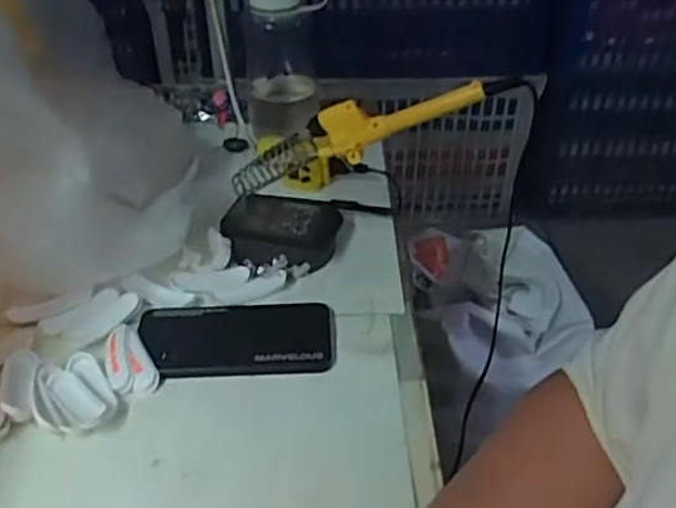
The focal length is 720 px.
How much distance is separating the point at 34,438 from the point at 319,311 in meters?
0.238

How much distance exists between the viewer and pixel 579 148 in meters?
1.680

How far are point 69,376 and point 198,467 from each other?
0.437 ft

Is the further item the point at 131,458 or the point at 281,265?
the point at 281,265

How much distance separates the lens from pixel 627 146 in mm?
1691

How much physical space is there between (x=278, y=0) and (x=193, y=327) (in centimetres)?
35.0

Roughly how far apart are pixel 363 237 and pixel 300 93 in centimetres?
22.5

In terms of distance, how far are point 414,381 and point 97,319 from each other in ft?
0.885

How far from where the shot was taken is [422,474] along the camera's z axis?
503mm

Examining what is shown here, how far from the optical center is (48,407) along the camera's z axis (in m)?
0.531

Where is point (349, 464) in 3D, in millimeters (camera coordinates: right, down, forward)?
(8, 150, 516)

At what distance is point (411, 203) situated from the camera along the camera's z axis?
1722 millimetres

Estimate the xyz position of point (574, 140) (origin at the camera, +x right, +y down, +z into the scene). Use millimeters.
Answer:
(551, -264, 1665)

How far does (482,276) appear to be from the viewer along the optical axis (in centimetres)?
105.4

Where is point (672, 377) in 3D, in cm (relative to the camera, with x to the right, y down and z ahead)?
(13.6, 5.0, 29.0)

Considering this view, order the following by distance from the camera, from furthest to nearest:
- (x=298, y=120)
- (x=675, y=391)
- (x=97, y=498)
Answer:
1. (x=298, y=120)
2. (x=97, y=498)
3. (x=675, y=391)

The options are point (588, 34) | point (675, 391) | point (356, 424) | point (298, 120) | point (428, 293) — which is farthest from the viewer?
point (588, 34)

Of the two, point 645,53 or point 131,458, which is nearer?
point 131,458

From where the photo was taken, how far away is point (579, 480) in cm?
36.6

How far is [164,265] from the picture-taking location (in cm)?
66.5

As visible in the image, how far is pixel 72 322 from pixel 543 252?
26.41 inches

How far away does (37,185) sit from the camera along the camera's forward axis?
21.57 inches

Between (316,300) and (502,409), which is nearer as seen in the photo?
(316,300)
